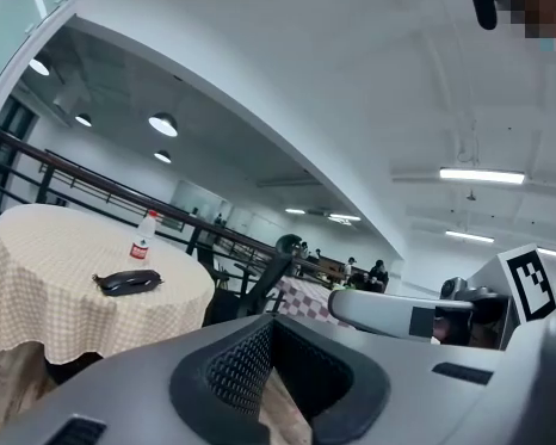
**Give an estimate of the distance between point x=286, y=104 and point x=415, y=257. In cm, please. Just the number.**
565.2

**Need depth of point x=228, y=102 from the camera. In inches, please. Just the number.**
61.0

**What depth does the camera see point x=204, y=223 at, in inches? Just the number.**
61.0

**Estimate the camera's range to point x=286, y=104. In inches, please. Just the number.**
75.3

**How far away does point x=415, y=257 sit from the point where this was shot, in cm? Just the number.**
481.1

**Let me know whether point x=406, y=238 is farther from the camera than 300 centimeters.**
yep

